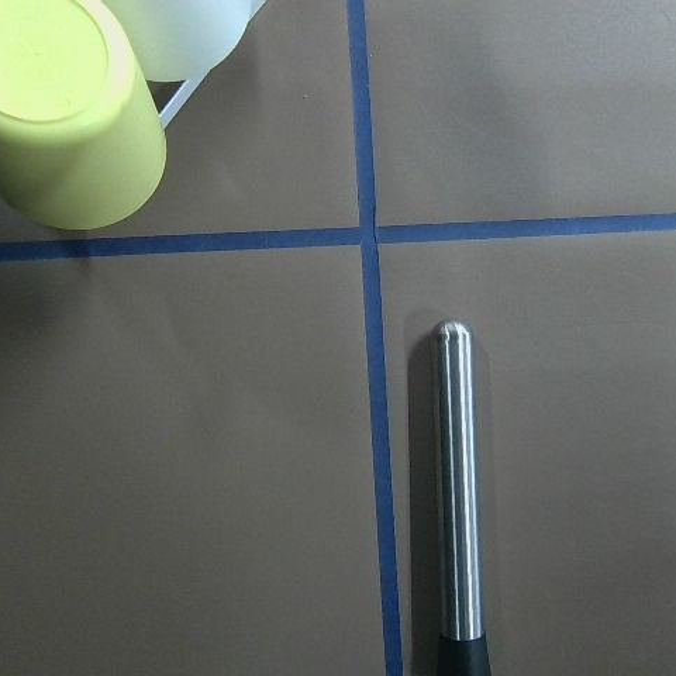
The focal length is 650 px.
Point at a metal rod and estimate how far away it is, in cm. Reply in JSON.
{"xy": [455, 416], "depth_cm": 35.7}
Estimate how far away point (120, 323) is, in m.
0.356
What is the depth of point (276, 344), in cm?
36.3
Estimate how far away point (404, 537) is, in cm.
37.0
